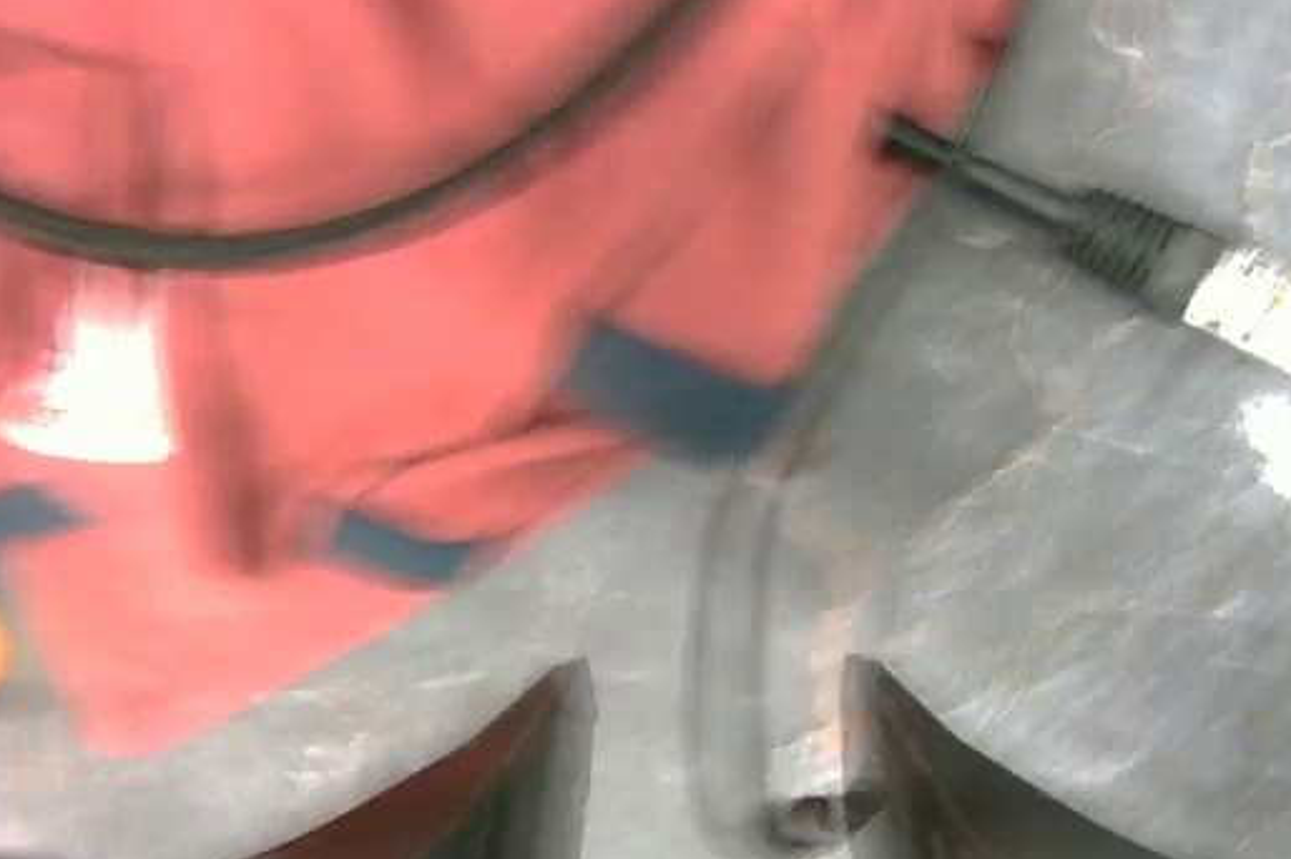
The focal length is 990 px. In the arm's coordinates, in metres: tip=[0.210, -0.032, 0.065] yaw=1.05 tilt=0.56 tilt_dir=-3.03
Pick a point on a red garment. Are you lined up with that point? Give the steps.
Red garment: pixel (199, 86)
Spot straight below the gripper: (825, 518)
Offset right in the image ≈ -0.113 m
Offset up in the image ≈ 0.082 m
Image right, in the arm's axes = (cos(yaw), sin(yaw)) = (cos(1.05), sin(1.05)) = (0.498, 0.867)
Image up, in the arm's axes = (-sin(yaw), cos(yaw)) = (-0.867, 0.498)
Move = offset right * image right + offset up * image up = -0.113 * (0.498, 0.867) + 0.082 * (-0.867, 0.498) = (-0.127, -0.057) m
New position = tip + move = (0.210, -0.032) + (-0.127, -0.057) = (0.083, -0.089) m
Length of the move = sqrt((-0.127)^2 + (-0.057)^2) = 0.139 m
Lined up (within 0.02 m)? 0.139 >= 0.02, so no
